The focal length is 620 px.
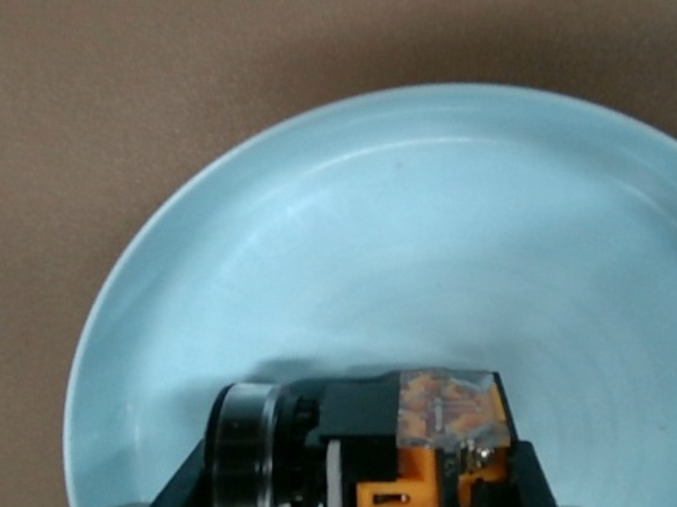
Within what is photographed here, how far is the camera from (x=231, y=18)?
14.6 cm

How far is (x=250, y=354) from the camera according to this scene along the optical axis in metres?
0.16

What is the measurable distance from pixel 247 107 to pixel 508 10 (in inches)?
2.55

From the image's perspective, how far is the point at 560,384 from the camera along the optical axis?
0.15 metres

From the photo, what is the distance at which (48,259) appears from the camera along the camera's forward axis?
0.541 feet

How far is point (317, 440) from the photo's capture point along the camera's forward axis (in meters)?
0.13

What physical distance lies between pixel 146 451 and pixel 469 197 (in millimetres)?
102

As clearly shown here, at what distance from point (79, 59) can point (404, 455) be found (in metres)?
0.12

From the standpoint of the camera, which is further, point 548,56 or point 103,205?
point 103,205

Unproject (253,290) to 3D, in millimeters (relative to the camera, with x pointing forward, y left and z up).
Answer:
(154, 20, -9)

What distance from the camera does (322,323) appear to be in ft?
0.50

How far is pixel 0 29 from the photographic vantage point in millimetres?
154

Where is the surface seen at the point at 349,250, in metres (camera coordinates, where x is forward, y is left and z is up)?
(0.149, -0.003, 0.001)

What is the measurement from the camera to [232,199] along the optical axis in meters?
0.14

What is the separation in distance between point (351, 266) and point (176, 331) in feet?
0.15

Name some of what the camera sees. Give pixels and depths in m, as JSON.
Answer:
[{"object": "orange switch", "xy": [415, 479], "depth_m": 0.125}, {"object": "pale blue plate", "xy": [528, 231], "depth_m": 0.142}]

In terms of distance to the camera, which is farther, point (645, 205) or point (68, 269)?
point (68, 269)
